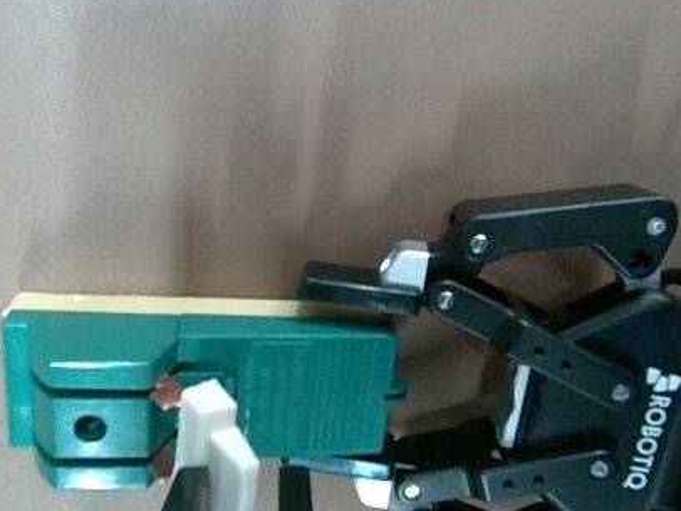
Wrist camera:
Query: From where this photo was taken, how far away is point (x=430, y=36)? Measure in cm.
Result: About 20.5 cm.
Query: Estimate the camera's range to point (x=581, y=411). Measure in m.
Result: It's 0.206 m away.
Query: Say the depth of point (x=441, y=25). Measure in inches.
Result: That's 8.0 in.
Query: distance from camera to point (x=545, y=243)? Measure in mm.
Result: I'd estimate 194 mm.
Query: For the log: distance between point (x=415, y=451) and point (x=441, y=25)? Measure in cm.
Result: It's about 14.1 cm.
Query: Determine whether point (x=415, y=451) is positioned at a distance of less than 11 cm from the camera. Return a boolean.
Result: False
